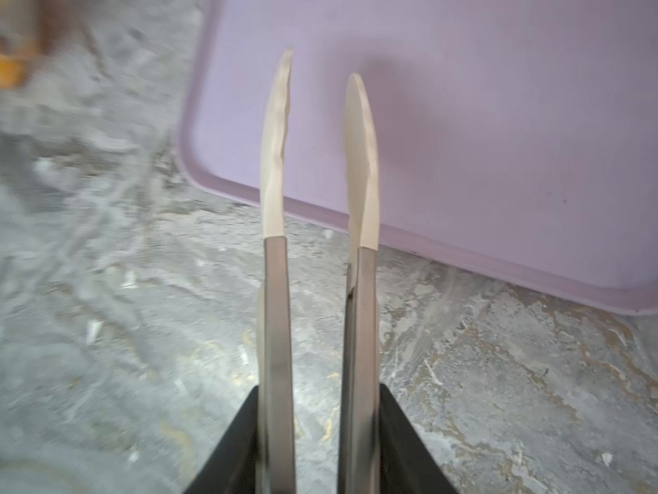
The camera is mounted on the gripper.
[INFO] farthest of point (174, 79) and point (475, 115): point (174, 79)
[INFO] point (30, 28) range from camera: 21.4 cm
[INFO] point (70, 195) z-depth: 21.7 cm
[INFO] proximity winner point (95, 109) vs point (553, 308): point (553, 308)
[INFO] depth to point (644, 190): 15.6 cm
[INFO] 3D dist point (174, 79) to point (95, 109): 7.2 cm
